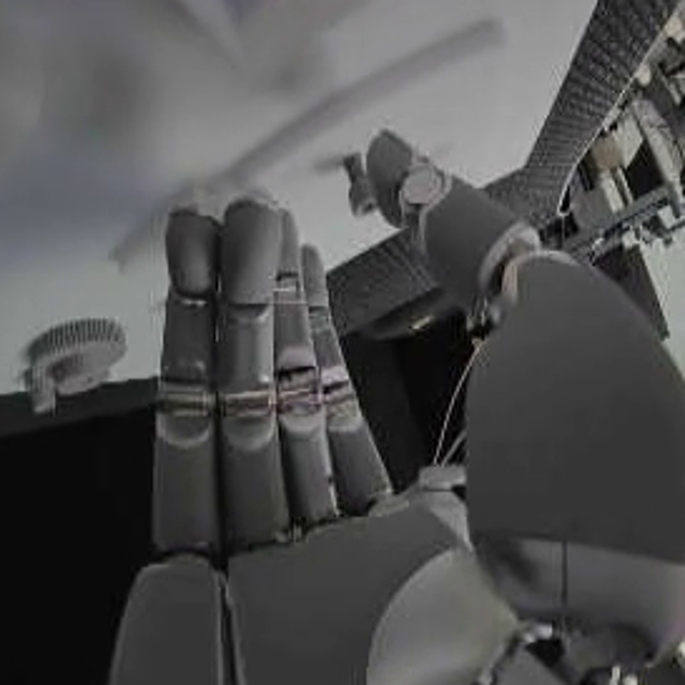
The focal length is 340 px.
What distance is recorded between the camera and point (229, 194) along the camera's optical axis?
134mm

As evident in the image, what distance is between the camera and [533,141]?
19.4 cm

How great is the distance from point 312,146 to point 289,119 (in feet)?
0.056

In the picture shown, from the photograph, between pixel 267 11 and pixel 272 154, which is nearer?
pixel 267 11

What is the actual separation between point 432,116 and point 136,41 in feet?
0.385

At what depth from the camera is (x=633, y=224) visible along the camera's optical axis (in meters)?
0.915

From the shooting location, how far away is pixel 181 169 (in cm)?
10.8

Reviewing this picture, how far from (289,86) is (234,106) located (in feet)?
0.060

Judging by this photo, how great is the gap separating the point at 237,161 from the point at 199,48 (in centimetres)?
4.7

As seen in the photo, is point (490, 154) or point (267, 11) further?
point (490, 154)

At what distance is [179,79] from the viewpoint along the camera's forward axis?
0.077m

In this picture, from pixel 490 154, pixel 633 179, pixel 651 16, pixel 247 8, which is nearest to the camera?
pixel 247 8

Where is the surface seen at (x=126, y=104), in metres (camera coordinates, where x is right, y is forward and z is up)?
(-0.062, 0.075, 0.051)

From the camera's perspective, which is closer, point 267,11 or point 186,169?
point 267,11

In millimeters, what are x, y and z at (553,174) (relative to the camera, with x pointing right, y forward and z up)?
(217, 286, 141)

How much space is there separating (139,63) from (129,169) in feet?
0.117

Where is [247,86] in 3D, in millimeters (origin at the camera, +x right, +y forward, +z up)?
(-31, 89, 61)

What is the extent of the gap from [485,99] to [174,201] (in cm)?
14.3

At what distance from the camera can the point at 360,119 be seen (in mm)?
117

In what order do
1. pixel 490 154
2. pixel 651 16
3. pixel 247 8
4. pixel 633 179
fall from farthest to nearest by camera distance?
pixel 633 179, pixel 490 154, pixel 651 16, pixel 247 8

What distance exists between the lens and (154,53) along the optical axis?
6.7cm

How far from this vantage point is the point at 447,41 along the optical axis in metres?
0.094

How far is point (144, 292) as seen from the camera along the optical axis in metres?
0.171
